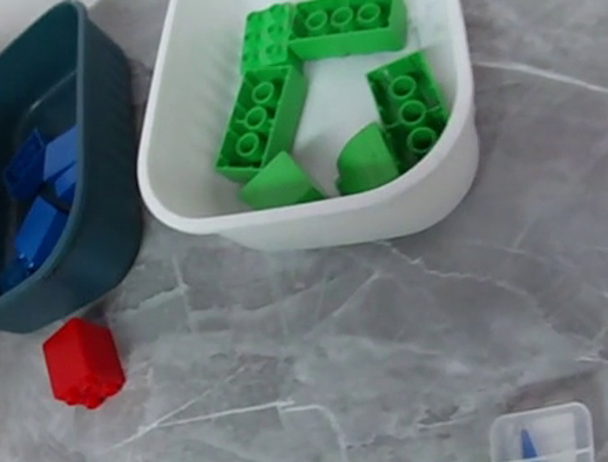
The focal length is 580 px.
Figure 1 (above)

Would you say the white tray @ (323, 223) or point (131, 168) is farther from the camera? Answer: Point (131, 168)
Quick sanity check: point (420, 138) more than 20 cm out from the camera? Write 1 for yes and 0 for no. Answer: 1
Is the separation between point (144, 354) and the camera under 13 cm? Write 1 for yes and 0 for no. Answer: 0
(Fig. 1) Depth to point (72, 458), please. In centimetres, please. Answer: 31.7 cm
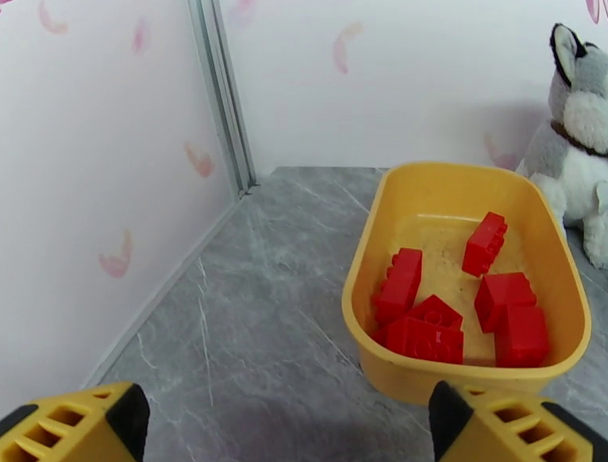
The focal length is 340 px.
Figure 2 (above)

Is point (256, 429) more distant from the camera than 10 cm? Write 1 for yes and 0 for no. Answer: 1
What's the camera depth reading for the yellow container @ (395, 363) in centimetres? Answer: 14.7 cm
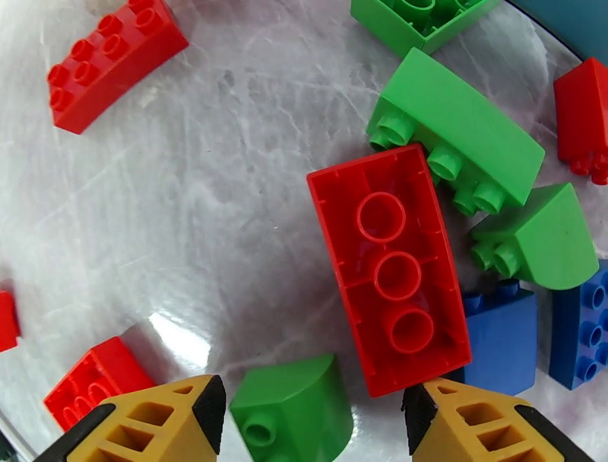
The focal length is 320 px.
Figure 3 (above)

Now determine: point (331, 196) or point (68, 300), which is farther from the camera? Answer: Point (68, 300)
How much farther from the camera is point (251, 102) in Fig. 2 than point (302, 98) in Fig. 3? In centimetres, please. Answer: 38.9 cm
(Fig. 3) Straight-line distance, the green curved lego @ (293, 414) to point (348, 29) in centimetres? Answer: 13.0 cm
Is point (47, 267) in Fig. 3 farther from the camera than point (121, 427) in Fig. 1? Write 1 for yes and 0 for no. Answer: 0
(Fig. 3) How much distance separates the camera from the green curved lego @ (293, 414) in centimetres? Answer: 7.7 cm
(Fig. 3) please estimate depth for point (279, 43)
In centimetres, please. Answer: 10.3 cm
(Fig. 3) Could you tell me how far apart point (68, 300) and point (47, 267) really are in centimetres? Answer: 2.1 cm
